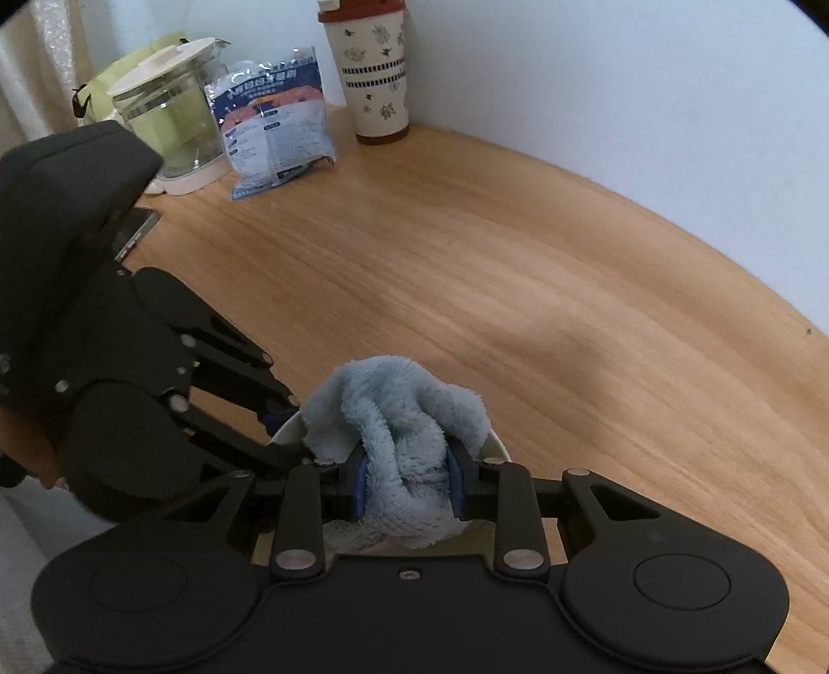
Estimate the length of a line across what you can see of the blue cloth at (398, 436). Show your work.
Real size ≈ 7.2 cm
Endpoints: (378, 356), (426, 546)
Size in pixels = √((426 - 378)² + (546 - 356)²) = 196 px
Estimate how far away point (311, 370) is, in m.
0.259
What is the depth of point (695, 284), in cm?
25.3
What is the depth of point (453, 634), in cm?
4.3
